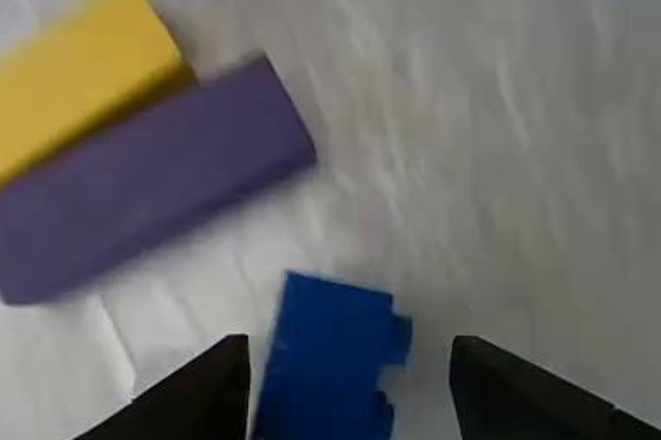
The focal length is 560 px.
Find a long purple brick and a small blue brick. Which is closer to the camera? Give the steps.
Long purple brick: pixel (141, 175), depth ≈ 11.9 cm
Small blue brick: pixel (327, 372), depth ≈ 9.7 cm
Depths: 9.7 < 11.9
Closer to the camera: small blue brick
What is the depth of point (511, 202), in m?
0.12
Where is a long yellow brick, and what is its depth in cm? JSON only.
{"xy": [23, 107], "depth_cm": 12.2}
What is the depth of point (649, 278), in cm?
12.1
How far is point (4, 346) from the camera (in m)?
0.13
